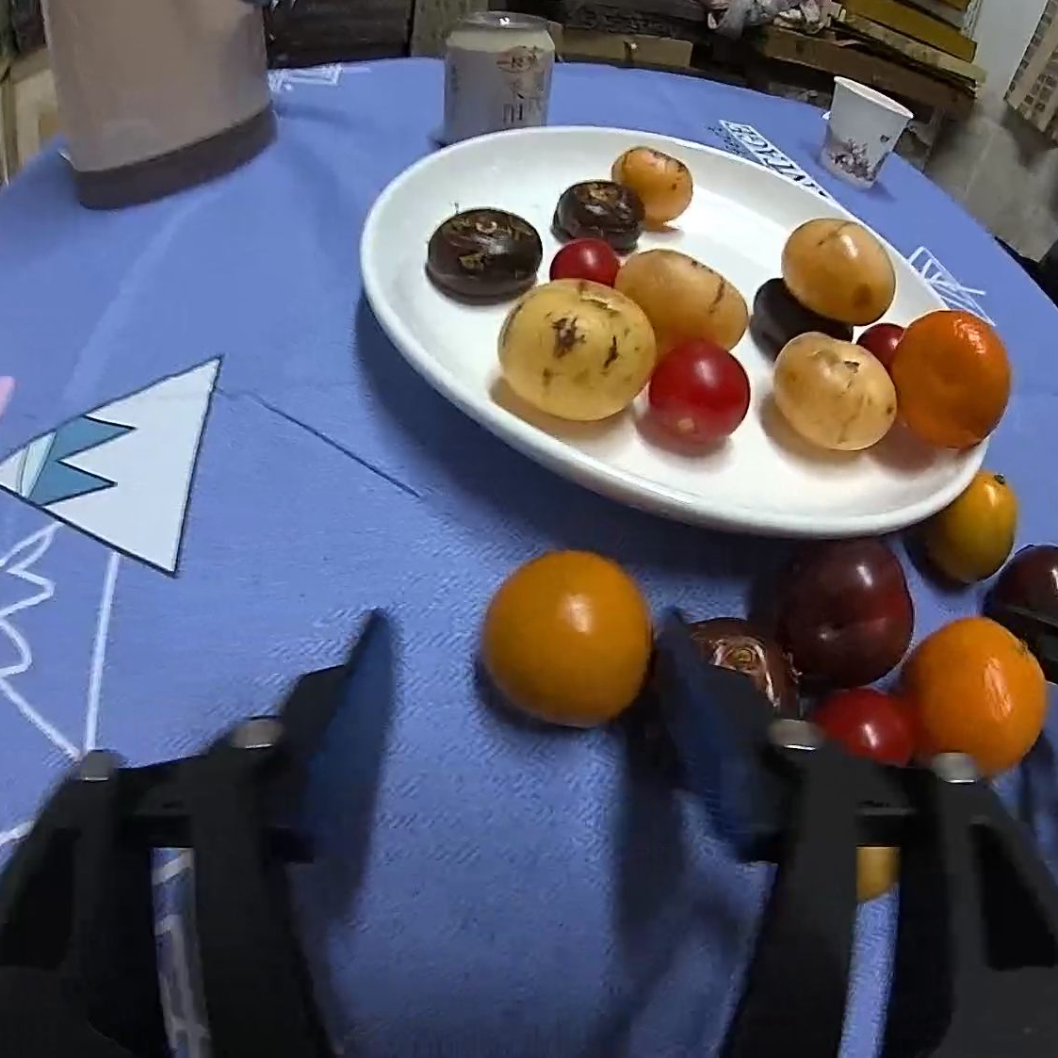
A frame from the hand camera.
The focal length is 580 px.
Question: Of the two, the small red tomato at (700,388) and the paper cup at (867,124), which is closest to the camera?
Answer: the small red tomato

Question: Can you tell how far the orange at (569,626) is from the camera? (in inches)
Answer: 4.5 inches

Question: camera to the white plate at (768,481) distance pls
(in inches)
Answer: 6.8 inches

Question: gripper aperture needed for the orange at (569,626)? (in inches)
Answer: 1.4 inches

